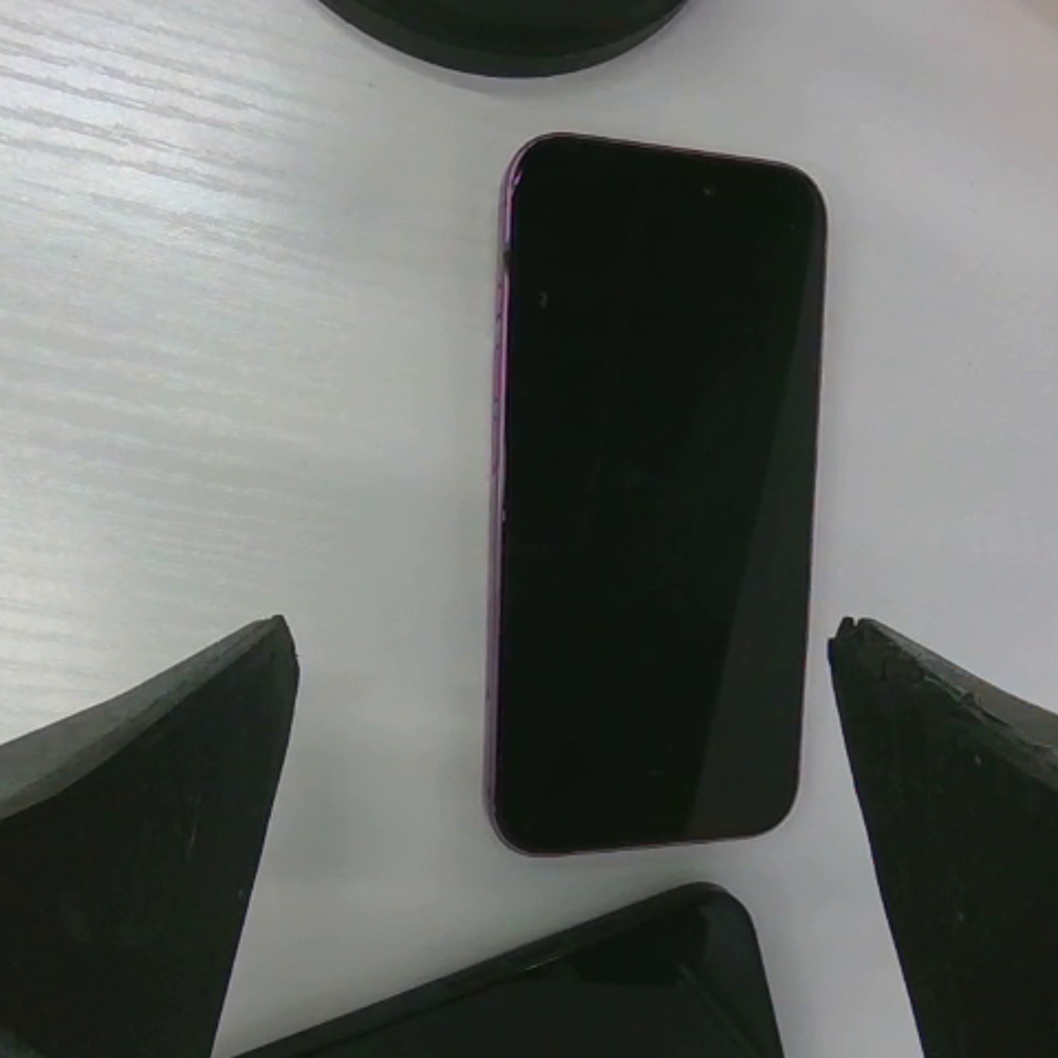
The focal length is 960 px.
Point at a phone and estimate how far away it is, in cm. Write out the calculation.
Pixel: (664, 241)
Edges: (637, 845), (667, 149)
Size in the image = sqrt((667 - 637)**2 + (845 - 149)**2) = 697 px
True size ~ 14.6 cm
Distance = focal length * true size / size in the image = 960 * 14.6 / 697 = 20.1 cm
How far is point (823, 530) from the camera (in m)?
0.220
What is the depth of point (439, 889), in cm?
19.7
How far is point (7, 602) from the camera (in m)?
0.171
